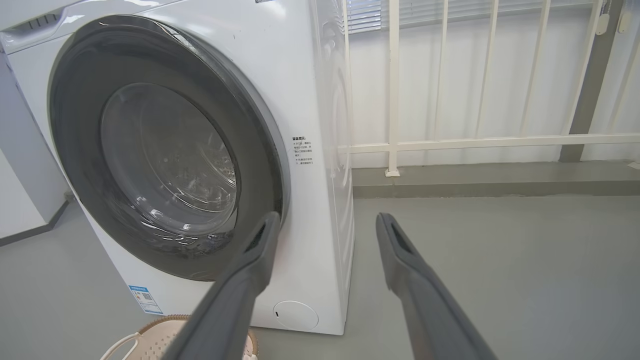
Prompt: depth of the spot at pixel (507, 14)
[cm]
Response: About 88 cm

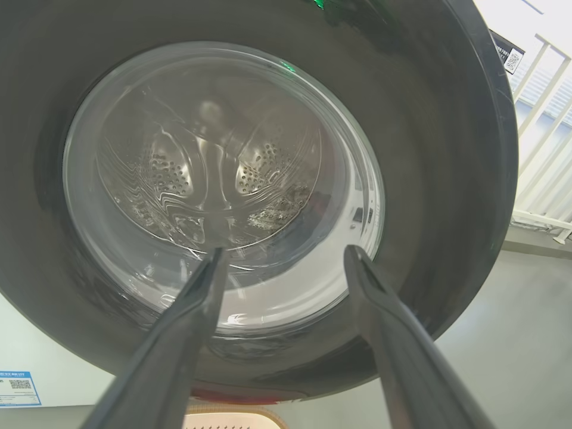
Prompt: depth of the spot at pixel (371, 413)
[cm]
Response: About 63 cm

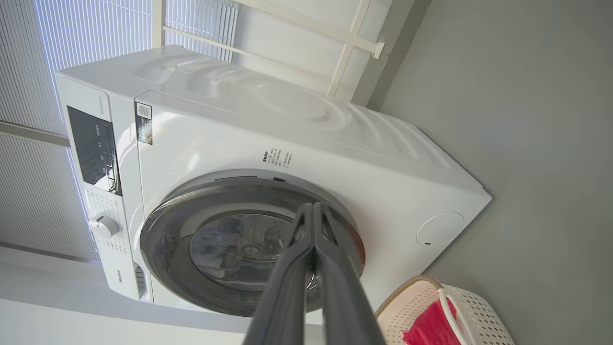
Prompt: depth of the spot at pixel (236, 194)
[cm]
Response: About 38 cm

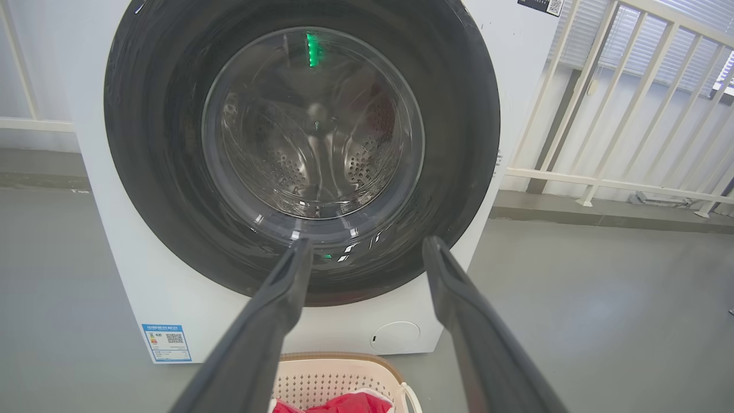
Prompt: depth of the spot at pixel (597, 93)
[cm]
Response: About 118 cm

